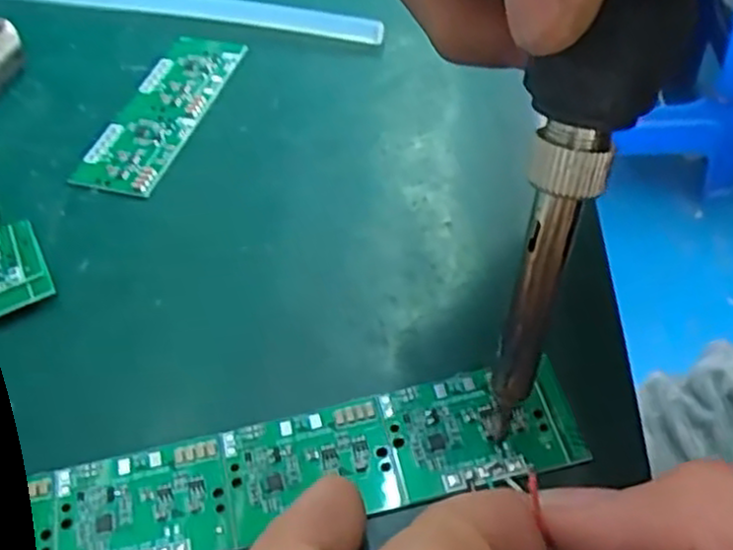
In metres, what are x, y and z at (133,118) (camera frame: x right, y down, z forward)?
(-0.071, -0.048, 0.230)

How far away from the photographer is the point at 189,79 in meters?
0.241

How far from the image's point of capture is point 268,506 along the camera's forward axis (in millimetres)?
150

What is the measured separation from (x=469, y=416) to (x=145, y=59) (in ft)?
0.543

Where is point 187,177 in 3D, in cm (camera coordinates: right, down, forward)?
(-5.1, -2.8, 21.5)

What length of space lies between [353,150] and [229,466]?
102 mm

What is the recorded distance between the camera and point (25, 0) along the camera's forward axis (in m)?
0.281

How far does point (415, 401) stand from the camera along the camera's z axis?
6.36 inches

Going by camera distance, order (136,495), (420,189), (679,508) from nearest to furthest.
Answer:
(679,508) < (136,495) < (420,189)

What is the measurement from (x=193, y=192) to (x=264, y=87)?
5.0 cm

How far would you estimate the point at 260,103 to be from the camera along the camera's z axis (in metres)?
0.235

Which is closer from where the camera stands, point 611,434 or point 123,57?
point 611,434

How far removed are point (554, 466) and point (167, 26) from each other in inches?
8.16

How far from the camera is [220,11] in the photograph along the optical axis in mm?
262

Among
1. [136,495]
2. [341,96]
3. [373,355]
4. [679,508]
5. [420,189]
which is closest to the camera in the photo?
[679,508]

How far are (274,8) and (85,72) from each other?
2.62 inches

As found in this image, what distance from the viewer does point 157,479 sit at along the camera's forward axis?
154 mm

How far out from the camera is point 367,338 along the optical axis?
0.577 feet

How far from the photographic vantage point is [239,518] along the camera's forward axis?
0.148 meters

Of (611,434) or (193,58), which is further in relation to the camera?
(193,58)

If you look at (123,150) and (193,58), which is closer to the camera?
(123,150)

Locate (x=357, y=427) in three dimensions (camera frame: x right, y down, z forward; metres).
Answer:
(-0.002, 0.032, 0.158)

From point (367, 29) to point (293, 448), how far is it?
0.490 ft
